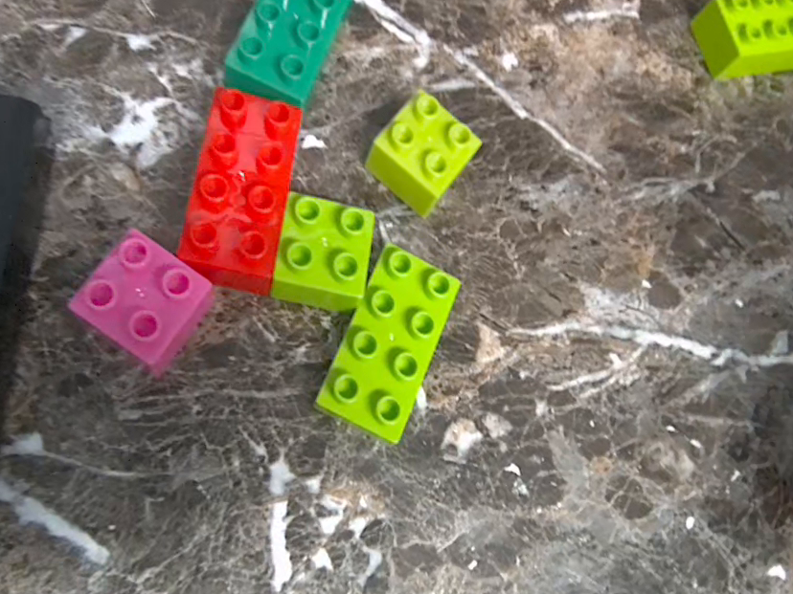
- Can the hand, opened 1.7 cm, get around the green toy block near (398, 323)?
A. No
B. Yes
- A. No
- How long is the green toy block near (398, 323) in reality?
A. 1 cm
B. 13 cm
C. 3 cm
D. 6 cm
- D. 6 cm
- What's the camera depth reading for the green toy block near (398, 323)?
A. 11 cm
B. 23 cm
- B. 23 cm
